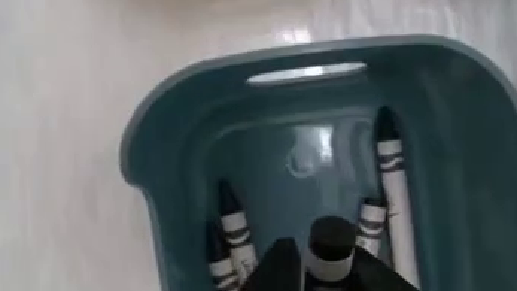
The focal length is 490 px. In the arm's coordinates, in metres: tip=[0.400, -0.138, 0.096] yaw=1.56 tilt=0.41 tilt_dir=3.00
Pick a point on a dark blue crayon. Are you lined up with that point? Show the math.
Dark blue crayon: pixel (330, 245)
Going straight down, the gripper lands at: (294, 241)
Gap right in the image: about -0.001 m
Gap up in the image: about 0.006 m
Image right, in the arm's axes = (cos(yaw), sin(yaw)) = (cos(1.56), sin(1.56)) = (0.011, 1.000)
Image up, in the arm's axes = (-sin(yaw), cos(yaw)) = (-1.000, 0.011)
Move = gap right * image right + gap up * image up = -0.001 * (0.011, 1.000) + 0.006 * (-1.000, 0.011) = (-0.006, -0.001) m
Target = tip + move = (0.400, -0.138) + (-0.006, -0.001) = (0.394, -0.139) m
Length of the move = sqrt((-0.006)^2 + (-0.001)^2) = 0.006 m
Lined up (within 0.02 m)? 0.006 < 0.02, so yes
